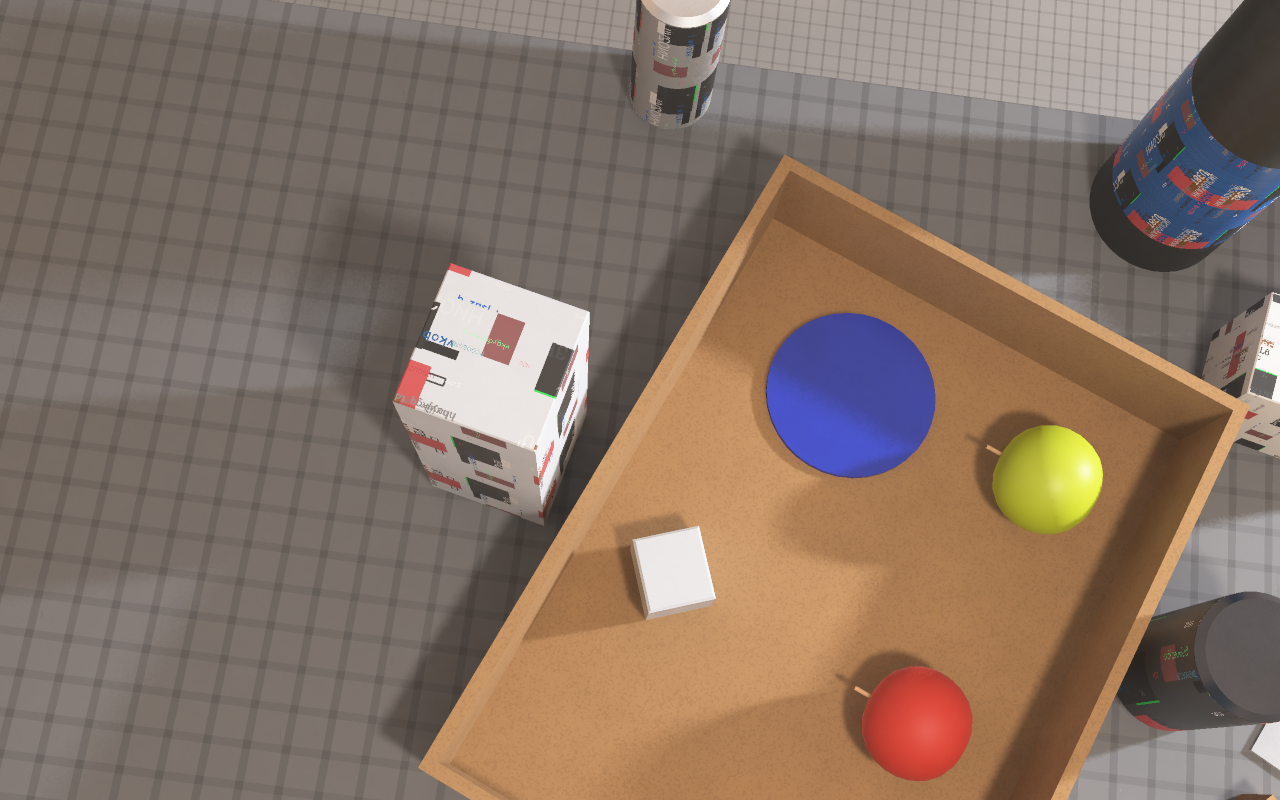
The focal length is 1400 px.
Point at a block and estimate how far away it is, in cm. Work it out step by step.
Pixel: (672, 572)
Edge pixels: (664, 533), (681, 611)
Size in the image = sqrt((681 - 664)^2 + (611 - 533)^2) = 80 px
Physical size ≈ 4.5 cm
Depth = focal length * physical size / size in the image = 1400 * 4.5 / 80 = 78.8 cm
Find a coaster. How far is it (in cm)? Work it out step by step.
Pixel: (850, 395)
Edge pixels: (790, 335), (910, 455)
Size in the image = sqrt((910 - 790)^2 + (455 - 335)^2) = 170 px
Physical size ≈ 10.3 cm
Depth = focal length * physical size / size in the image = 1400 * 10.3 / 170 = 84.8 cm
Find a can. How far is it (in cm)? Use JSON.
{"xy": [1208, 666], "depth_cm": 70.1}
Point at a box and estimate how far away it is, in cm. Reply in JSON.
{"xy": [497, 392], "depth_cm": 64.8}
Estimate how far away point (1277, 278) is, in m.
0.89
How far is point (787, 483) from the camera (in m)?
0.84
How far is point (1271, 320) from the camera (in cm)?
79.9
